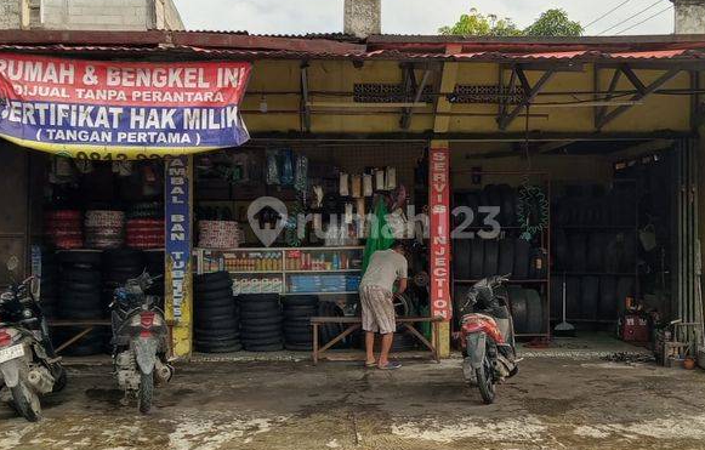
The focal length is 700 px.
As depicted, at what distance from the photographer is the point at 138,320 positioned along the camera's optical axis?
6808 millimetres

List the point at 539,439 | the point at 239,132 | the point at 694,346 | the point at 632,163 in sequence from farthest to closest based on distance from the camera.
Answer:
the point at 632,163, the point at 694,346, the point at 239,132, the point at 539,439

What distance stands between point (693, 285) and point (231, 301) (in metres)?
6.20

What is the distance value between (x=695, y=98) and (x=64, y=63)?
7787 mm

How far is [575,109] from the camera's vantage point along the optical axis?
9.47 metres

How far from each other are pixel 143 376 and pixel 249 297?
3.18m

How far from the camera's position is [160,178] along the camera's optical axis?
968 cm

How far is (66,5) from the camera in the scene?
76.3ft

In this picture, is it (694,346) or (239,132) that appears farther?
(694,346)

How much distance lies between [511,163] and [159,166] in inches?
227

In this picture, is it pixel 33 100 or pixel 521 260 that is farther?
pixel 521 260

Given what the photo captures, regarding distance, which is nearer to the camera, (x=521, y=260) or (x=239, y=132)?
(x=239, y=132)

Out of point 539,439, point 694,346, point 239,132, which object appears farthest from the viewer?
point 694,346

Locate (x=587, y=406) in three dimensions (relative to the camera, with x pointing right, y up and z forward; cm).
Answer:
(233, -180, 686)

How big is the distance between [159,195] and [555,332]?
640 centimetres

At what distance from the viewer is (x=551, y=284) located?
36.6 feet

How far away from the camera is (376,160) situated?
1029 cm

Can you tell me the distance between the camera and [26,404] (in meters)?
6.42

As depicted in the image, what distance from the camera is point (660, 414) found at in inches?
260

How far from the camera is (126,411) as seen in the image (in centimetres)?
682

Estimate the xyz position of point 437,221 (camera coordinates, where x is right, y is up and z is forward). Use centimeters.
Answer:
(114, 5, 936)

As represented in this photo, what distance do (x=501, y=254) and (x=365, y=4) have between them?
4101mm

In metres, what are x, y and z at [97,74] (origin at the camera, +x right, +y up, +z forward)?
(-2.50, 1.48, 6.94)
